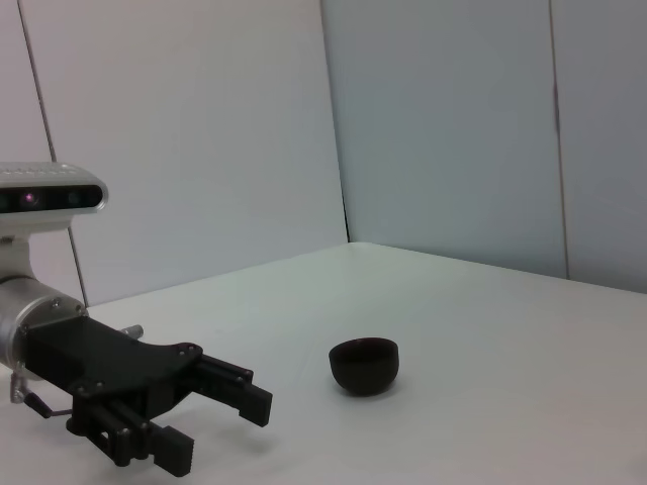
### Give me the depth of the teacup near (364, 365).
1. 0.723 meters
2. 0.427 meters
2. 0.427 meters

### From this photo, how wide is the teacup near (364, 365)?
1. 0.049 meters
2. 0.102 meters
1. 0.049 meters

